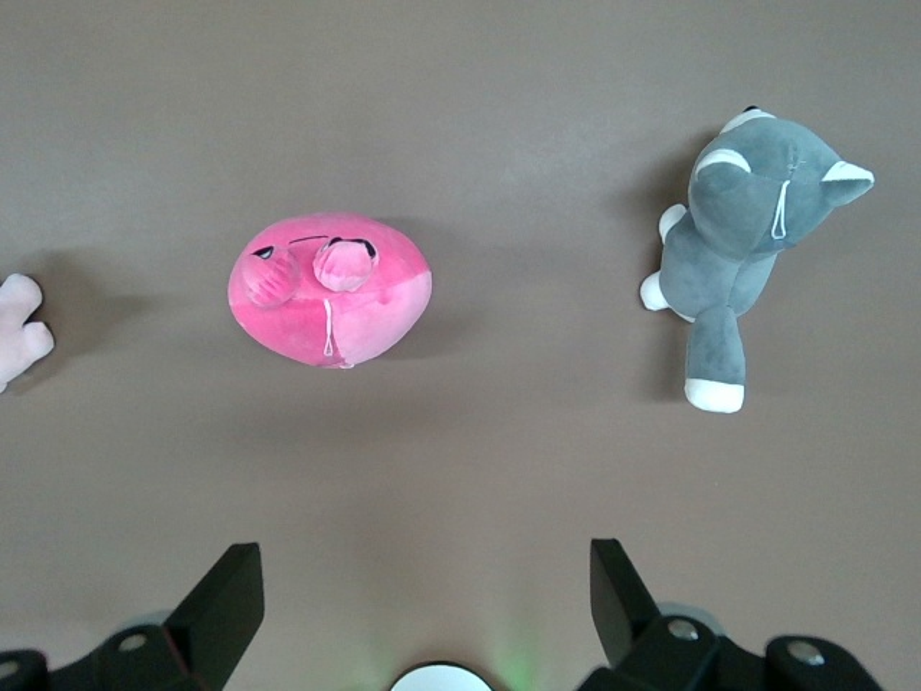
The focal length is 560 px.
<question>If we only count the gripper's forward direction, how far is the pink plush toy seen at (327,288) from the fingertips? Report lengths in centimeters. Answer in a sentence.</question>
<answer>The gripper's remaining advance to be level with the pink plush toy seen at (327,288) is 31.1 cm.</answer>
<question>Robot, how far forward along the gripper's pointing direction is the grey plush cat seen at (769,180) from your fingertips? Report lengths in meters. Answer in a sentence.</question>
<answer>Along the tool axis, the grey plush cat seen at (769,180) sits beyond the tool tip by 0.291 m.</answer>
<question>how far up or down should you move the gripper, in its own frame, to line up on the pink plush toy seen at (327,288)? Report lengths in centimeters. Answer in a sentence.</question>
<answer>The TCP, moving up or down in the gripper's own frame to center on the pink plush toy seen at (327,288), needs to go 7.4 cm up.</answer>
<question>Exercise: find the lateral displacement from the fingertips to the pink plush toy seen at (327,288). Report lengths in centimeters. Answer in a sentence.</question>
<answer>With respect to the gripper tips, the lateral displacement of the pink plush toy seen at (327,288) is 10.0 cm to the left.</answer>
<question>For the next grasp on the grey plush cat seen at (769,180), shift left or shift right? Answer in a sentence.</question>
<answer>For alignment with the grey plush cat seen at (769,180), the direction of travel is right.</answer>
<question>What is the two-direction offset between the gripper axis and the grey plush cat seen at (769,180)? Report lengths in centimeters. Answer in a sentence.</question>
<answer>To center the grey plush cat seen at (769,180) on the tool axis, the gripper moves 25.5 cm to the right and 15.9 cm up.</answer>
